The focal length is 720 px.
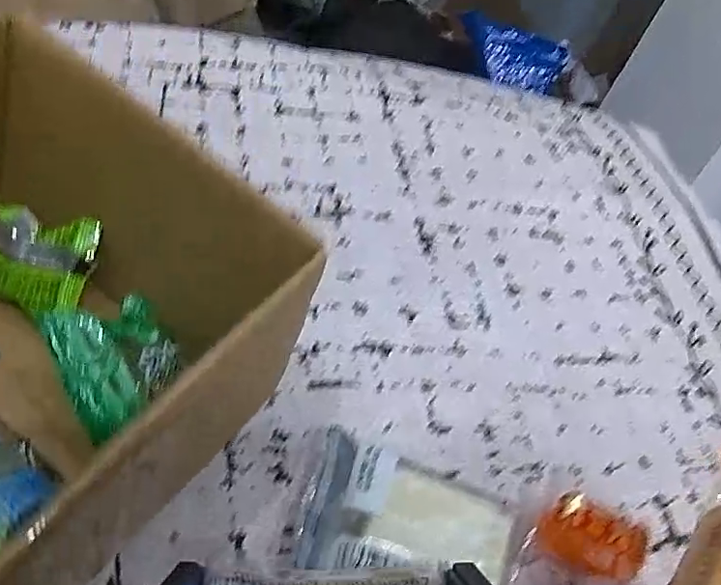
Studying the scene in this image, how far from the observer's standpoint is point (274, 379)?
0.770ft

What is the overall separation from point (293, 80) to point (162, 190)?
0.201 m

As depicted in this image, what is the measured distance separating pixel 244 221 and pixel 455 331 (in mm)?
136

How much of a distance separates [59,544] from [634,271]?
0.339 m

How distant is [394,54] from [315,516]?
1.151m

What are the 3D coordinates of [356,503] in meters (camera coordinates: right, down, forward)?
(-0.001, 0.068, 0.224)

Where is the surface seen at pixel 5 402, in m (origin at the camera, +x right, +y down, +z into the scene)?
(-0.121, 0.034, 0.222)

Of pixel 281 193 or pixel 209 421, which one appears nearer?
pixel 209 421

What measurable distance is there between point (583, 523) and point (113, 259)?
0.655 feet

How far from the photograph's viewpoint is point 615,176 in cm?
44.0

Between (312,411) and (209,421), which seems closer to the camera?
(209,421)

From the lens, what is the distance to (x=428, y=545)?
0.728 ft

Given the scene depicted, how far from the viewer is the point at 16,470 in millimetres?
177

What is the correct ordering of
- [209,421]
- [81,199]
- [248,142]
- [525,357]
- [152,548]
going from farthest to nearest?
[248,142] → [525,357] → [81,199] → [152,548] → [209,421]

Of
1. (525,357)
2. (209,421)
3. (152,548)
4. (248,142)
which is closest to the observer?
(209,421)

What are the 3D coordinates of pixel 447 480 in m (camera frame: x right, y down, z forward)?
(0.031, 0.065, 0.244)

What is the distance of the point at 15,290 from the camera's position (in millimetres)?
237

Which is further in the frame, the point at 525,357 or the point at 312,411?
the point at 525,357

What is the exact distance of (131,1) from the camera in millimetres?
600

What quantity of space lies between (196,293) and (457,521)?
4.61 inches

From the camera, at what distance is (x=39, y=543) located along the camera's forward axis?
130mm

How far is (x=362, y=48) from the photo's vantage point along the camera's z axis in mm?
1258

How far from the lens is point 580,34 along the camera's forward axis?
4.015ft
